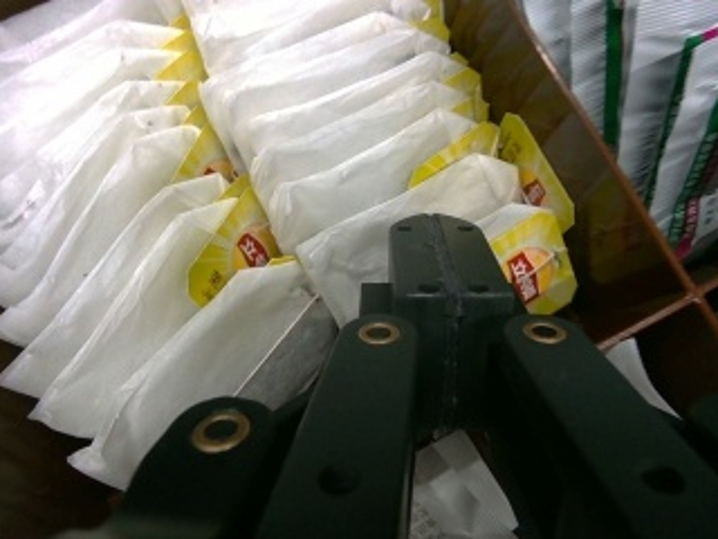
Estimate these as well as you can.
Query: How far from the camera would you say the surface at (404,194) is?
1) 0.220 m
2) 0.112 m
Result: 2
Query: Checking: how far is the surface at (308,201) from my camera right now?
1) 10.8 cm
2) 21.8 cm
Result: 1
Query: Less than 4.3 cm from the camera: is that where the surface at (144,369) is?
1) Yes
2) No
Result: 2
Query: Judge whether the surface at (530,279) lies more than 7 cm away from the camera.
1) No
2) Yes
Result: 2
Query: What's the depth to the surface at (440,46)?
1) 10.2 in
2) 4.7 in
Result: 2
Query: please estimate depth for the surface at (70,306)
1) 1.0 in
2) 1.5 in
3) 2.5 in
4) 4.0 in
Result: 4
